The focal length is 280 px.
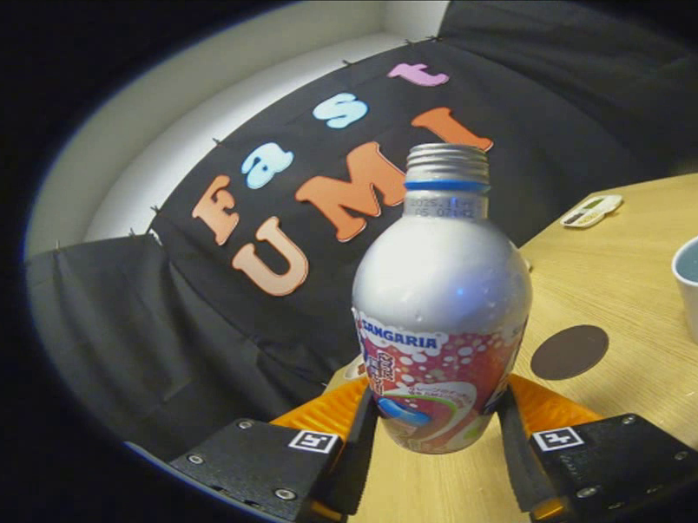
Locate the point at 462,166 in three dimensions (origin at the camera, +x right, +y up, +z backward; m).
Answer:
(0.034, 0.036, -0.082)

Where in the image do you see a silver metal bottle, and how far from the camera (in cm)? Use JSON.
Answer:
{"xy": [443, 318], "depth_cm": 7.6}

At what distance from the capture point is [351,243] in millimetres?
968

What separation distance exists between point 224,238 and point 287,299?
401 millimetres

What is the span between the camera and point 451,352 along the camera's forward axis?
7.9 centimetres

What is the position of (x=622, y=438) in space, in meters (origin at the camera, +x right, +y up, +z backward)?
(0.074, -0.061, -0.036)

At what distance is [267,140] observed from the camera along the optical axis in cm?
97.8

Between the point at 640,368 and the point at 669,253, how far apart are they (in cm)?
18.2

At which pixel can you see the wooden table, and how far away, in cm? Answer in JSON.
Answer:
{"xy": [648, 387], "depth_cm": 10.6}

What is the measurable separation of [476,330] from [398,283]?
0.029 metres

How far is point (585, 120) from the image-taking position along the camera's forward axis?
0.554 m

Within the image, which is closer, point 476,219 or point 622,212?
point 476,219

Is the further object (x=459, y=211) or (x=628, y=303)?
(x=628, y=303)

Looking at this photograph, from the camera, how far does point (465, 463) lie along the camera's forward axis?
0.205 m

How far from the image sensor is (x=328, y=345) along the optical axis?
1097 mm

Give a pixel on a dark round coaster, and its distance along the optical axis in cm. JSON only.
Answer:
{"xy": [570, 350], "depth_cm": 22.4}

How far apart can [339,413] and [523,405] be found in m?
0.076

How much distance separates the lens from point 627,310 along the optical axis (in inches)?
7.40

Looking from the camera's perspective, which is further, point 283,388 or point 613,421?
point 283,388

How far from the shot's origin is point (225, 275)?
1.151m
